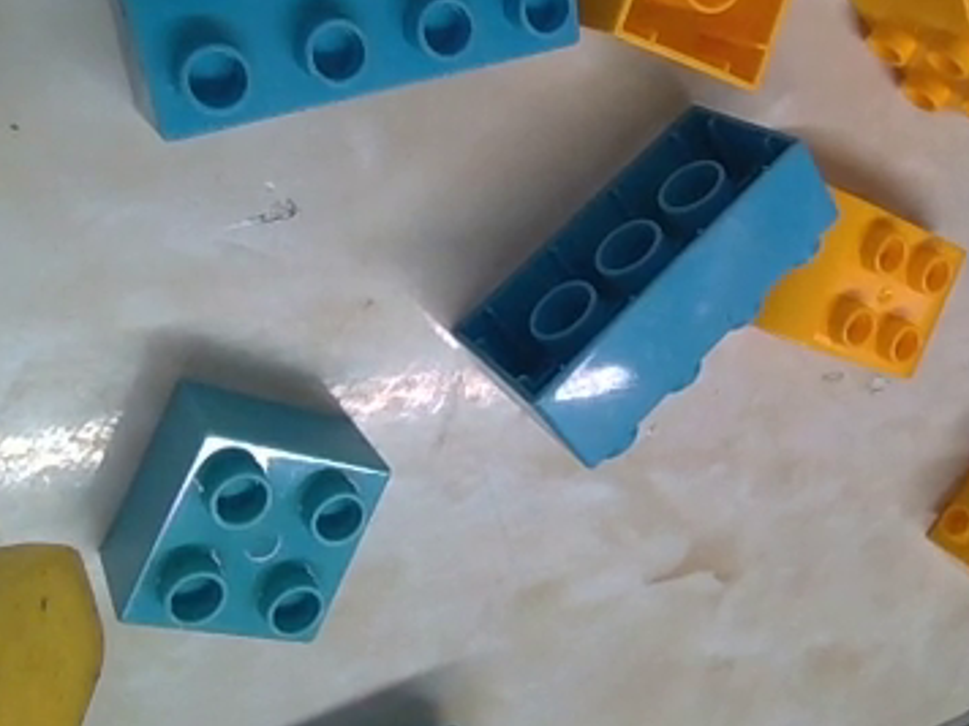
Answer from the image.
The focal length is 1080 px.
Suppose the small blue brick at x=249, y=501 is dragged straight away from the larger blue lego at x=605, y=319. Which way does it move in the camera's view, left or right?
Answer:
left
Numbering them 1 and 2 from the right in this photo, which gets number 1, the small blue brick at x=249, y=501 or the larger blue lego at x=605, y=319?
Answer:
the larger blue lego
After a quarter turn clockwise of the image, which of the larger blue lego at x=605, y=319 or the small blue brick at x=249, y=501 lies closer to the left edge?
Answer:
the small blue brick
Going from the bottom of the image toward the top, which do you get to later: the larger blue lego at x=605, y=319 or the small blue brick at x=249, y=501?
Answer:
the larger blue lego
